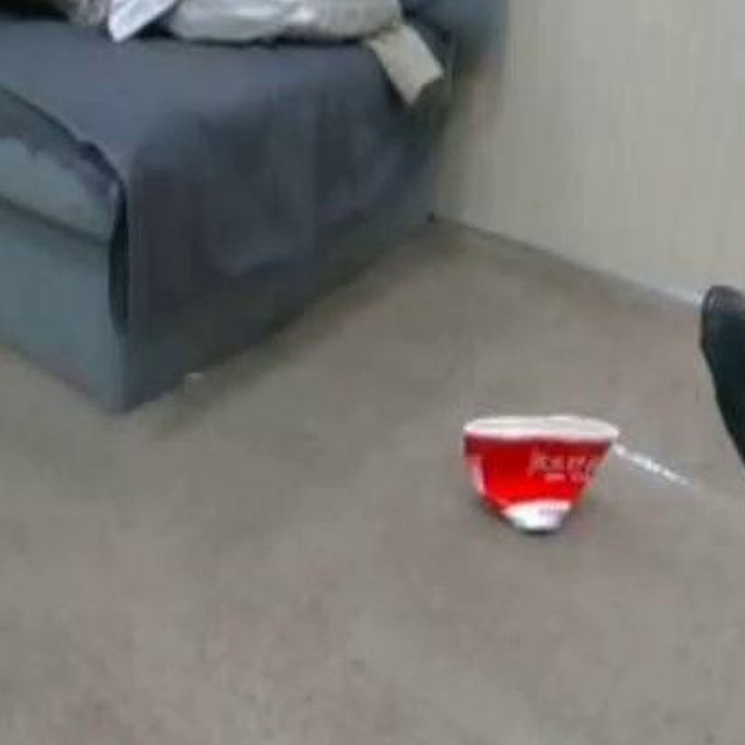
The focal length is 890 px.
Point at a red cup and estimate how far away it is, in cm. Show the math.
Position in the image: (536, 467)
Endpoints: (469, 473), (595, 473)
Size in the image = 595 - 469 = 126 px
Physical size ≈ 12.9 cm
Distance from the camera = focal length * physical size / size in the image = 890 * 12.9 / 126 = 91.1 cm
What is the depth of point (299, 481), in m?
0.976
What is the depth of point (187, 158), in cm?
97.9
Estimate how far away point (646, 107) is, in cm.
133.3
